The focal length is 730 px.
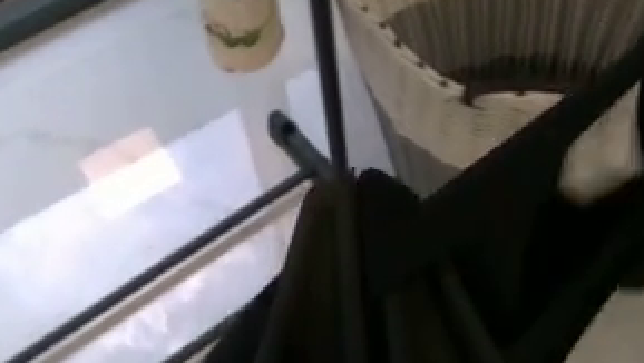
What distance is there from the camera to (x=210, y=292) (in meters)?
1.064

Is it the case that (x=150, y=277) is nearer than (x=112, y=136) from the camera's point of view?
Yes

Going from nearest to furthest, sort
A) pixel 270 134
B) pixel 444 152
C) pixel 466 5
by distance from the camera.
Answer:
pixel 444 152
pixel 466 5
pixel 270 134

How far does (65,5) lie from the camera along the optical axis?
1.397 meters

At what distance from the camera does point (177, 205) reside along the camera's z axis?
3.807ft

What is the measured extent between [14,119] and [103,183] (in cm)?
24.2

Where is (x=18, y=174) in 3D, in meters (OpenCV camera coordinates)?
(-0.518, -0.010, 1.216)

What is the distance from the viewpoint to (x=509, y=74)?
3.531 ft

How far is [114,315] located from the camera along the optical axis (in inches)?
41.50

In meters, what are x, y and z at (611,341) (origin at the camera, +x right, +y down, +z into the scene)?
(0.393, 0.220, 0.991)

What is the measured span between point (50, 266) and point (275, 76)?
504 millimetres

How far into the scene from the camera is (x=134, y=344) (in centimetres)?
102.5

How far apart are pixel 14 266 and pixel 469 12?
2.558 ft

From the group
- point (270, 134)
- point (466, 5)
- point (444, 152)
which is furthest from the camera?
point (270, 134)

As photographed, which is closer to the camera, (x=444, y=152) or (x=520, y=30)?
(x=444, y=152)

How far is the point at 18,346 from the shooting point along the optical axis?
103.5 centimetres

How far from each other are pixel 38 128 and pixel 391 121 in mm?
727

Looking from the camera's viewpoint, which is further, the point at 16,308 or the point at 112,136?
the point at 112,136

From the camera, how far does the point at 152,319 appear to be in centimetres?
104.6

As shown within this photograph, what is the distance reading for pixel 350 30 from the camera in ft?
2.634

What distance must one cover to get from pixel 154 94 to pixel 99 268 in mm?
352

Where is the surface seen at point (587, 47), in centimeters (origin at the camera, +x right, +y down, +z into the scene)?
(36.3, -18.3, 102.1)

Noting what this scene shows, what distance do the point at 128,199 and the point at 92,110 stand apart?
0.216 metres
